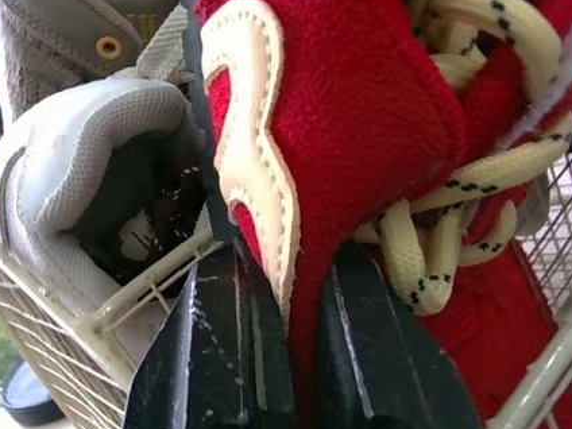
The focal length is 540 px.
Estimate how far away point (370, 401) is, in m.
0.058
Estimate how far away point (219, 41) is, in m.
0.086
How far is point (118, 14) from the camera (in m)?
0.186
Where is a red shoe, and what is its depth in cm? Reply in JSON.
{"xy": [346, 132], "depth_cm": 7.0}
